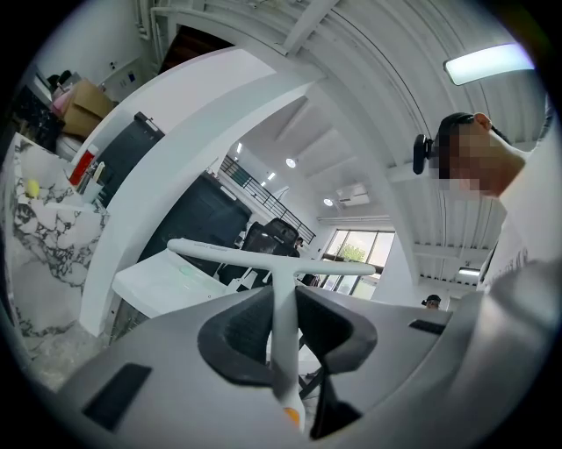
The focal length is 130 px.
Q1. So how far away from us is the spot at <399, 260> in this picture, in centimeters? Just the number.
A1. 327.6

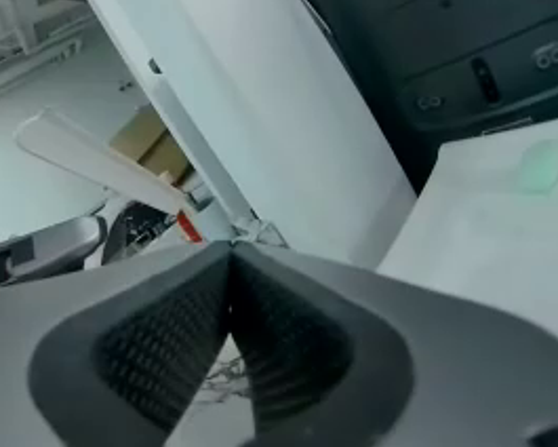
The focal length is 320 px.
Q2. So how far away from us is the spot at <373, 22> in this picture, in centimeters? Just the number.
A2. 50.7

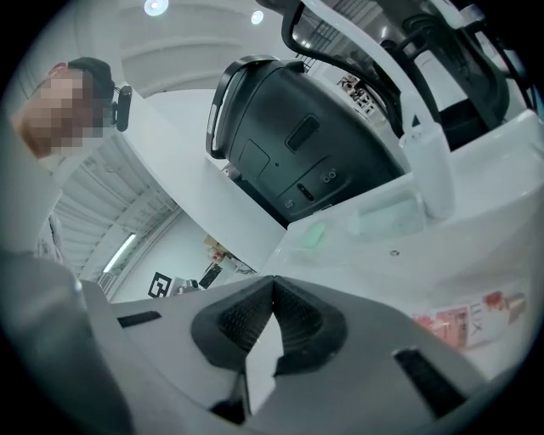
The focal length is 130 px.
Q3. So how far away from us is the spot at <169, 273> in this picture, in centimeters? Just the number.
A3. 288.1

